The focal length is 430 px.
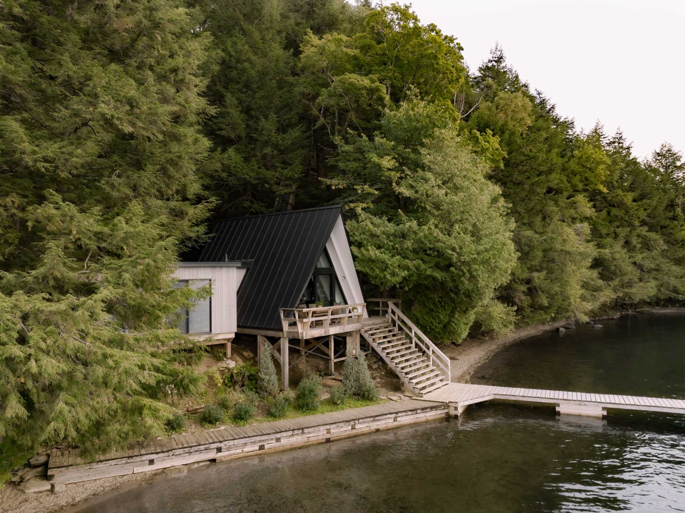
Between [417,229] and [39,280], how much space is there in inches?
496

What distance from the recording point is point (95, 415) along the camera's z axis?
7.82 meters

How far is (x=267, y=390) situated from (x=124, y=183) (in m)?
7.68

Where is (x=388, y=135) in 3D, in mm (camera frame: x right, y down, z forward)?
(2277, -6035, 21203)

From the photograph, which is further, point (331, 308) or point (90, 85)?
point (331, 308)

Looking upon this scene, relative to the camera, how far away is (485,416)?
14.4 m

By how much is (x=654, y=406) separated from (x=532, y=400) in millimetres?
3623

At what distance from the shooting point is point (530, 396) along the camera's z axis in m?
15.2

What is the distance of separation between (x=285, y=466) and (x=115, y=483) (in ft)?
12.5

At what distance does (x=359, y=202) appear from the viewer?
66.7ft

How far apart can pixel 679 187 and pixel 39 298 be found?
60.4 m

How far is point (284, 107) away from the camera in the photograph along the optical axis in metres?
27.0

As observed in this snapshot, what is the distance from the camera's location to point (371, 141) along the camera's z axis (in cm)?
2481

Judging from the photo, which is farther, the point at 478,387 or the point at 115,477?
the point at 478,387

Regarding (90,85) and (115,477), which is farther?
(90,85)

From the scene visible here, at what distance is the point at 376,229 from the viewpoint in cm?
1741

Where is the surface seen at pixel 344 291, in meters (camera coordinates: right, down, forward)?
(0.06, 1.39, 16.73)

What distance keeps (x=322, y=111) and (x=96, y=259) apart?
18764 millimetres

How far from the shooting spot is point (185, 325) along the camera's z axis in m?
13.4

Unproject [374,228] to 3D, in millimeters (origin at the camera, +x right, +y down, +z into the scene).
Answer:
(1277, -1118, 17266)

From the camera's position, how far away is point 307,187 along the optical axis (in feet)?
91.8

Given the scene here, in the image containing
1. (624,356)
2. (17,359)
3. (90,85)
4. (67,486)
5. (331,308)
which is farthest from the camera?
(624,356)

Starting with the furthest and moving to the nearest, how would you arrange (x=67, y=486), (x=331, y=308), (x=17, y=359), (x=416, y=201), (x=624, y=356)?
1. (x=624, y=356)
2. (x=416, y=201)
3. (x=331, y=308)
4. (x=67, y=486)
5. (x=17, y=359)
